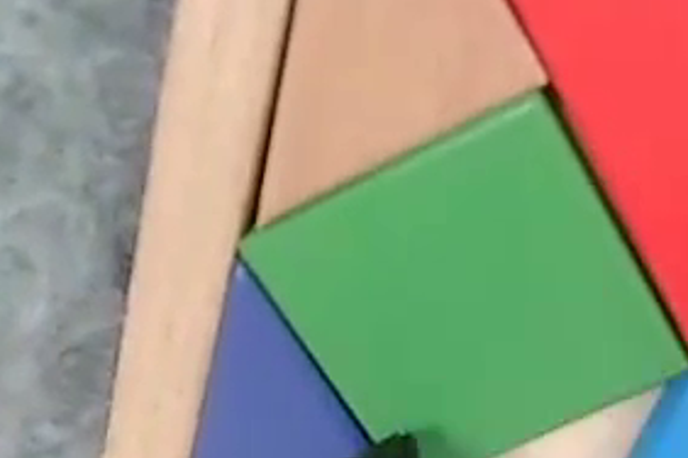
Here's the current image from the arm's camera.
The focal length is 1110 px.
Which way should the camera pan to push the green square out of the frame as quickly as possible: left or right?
left
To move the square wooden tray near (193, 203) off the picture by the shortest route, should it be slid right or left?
left
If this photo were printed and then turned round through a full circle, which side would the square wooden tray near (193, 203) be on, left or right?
left
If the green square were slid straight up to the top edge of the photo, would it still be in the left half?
no
